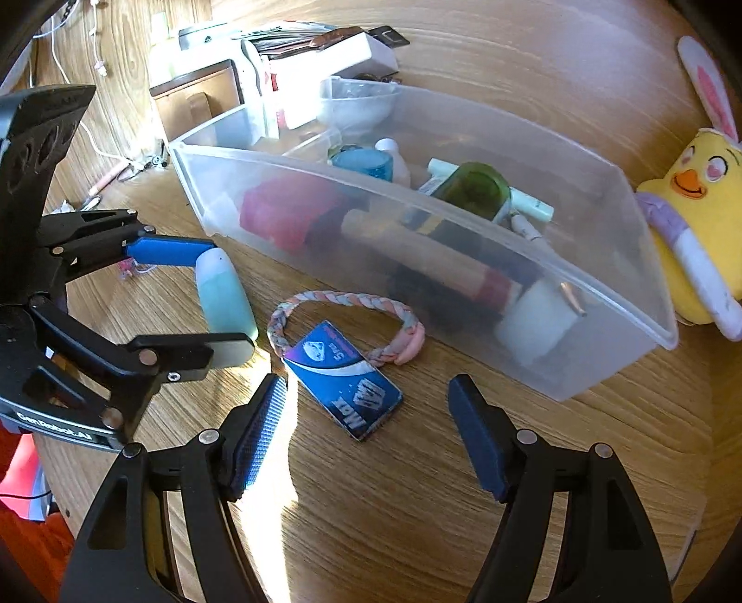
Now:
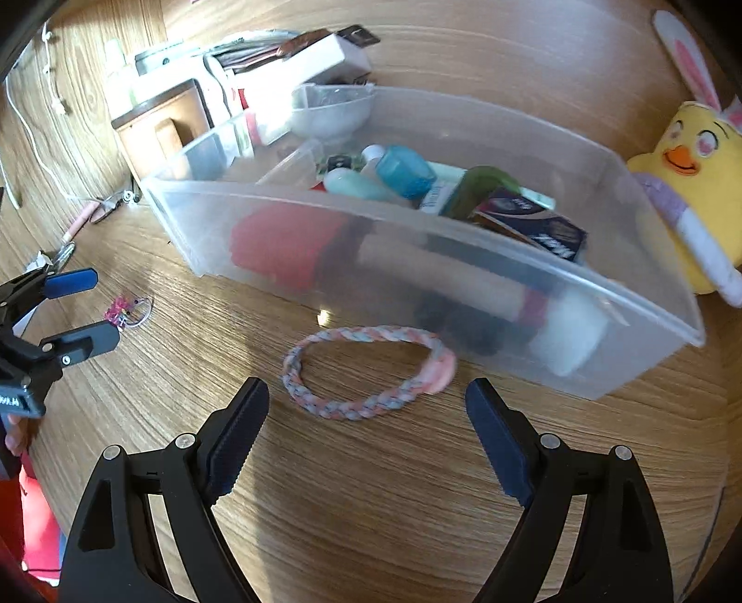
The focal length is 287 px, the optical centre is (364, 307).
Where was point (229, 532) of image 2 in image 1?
hidden
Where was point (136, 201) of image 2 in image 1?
[163, 165]
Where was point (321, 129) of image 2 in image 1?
[342, 119]
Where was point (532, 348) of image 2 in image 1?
[496, 333]
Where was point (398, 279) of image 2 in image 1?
[375, 248]
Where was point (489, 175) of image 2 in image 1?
[480, 171]
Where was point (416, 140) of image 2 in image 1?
[429, 139]
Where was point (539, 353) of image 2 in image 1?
[504, 339]
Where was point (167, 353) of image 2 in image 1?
[167, 297]
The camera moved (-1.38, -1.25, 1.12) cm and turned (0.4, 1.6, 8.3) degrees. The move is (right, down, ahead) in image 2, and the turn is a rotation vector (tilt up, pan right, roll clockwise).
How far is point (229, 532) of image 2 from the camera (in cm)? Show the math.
Same point in image 1: hidden, so can't triangulate
Depth by eye: about 8.4 cm
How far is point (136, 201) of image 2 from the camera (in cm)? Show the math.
Same point in image 1: (163, 165)
Lens distortion: too large to triangulate
Depth by eye: about 25.1 cm
